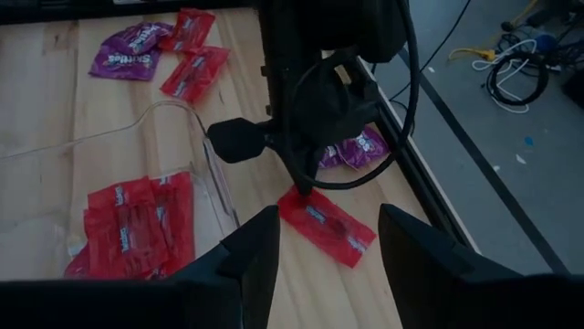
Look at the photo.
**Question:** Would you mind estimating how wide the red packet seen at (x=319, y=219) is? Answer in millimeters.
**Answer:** I'd say 50 millimeters.

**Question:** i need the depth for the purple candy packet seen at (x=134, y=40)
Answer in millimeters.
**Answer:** Approximately 435 millimeters.

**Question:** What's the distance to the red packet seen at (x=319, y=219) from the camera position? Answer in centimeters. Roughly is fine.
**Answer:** It's roughly 34 centimeters from the lens.

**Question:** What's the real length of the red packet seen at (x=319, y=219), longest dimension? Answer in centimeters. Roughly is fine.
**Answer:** Best guess, 11 centimeters.

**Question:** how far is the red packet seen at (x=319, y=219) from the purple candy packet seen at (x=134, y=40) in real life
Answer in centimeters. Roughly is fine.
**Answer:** Just about 37 centimeters.

